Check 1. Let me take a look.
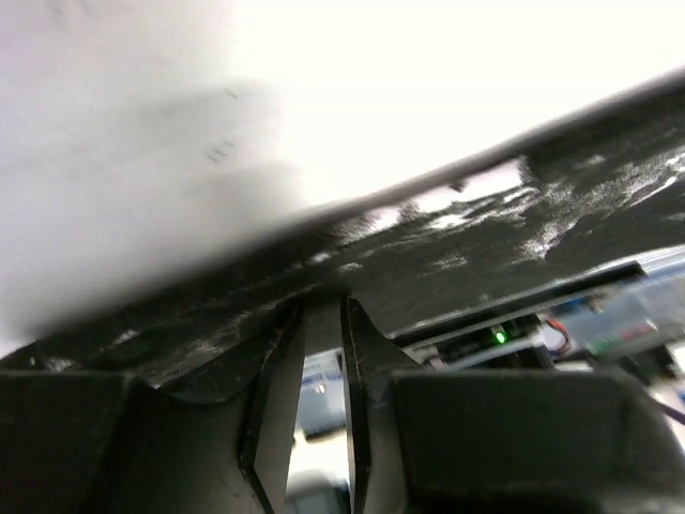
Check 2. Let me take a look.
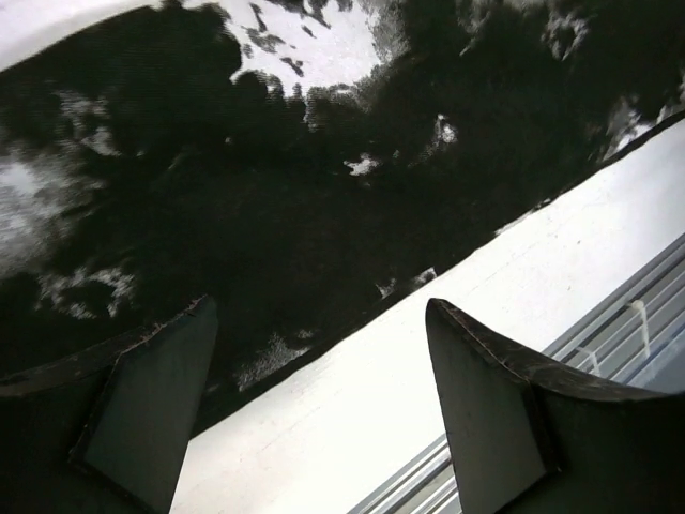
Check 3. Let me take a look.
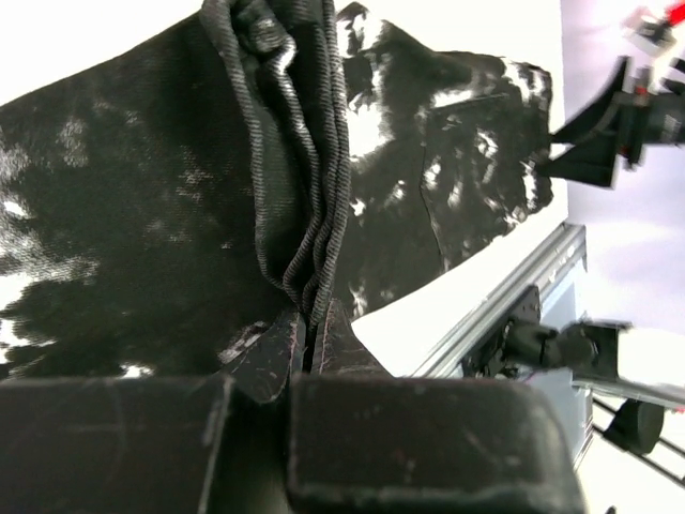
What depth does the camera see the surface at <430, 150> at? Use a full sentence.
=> The distance between the camera and the surface at <430, 150> comes out to 38.6 cm.
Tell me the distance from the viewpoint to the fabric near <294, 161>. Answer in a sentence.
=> The range from the camera to the fabric near <294, 161> is 15.0 cm.
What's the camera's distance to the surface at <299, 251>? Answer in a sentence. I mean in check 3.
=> Looking through the camera, the surface at <299, 251> is about 14.8 cm away.
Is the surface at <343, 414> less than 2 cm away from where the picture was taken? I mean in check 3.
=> Nope
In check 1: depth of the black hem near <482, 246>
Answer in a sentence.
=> The z-distance from the camera to the black hem near <482, 246> is 13.3 cm.
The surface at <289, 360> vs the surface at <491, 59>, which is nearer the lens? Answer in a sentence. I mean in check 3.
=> Between the surface at <289, 360> and the surface at <491, 59>, the one closer to the camera is the surface at <289, 360>.
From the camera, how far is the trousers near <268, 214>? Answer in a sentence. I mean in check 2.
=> The estimated depth of the trousers near <268, 214> from the camera is 20.0 cm.
